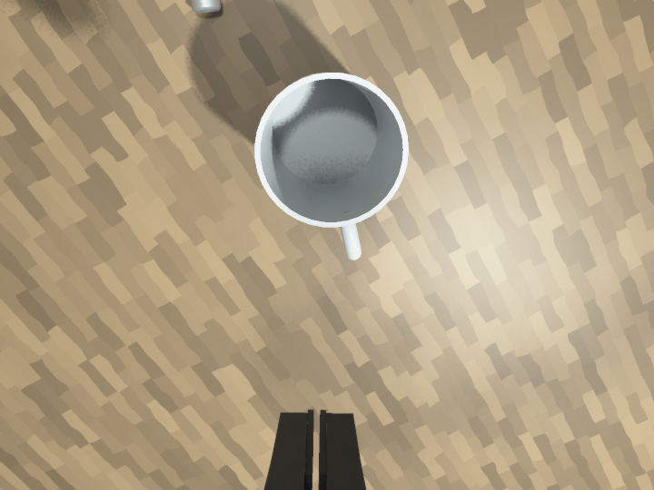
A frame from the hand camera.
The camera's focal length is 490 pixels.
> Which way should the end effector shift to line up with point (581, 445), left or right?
From what I can see, right.
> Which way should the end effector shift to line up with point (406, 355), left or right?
From what I can see, right.
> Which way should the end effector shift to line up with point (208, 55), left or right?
From what I can see, left.
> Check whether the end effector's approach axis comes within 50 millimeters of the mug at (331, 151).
Yes.
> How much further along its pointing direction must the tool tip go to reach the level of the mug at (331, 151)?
I'd say 25.9 centimeters.
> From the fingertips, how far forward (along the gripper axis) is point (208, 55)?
About 26.2 centimeters along the axis.
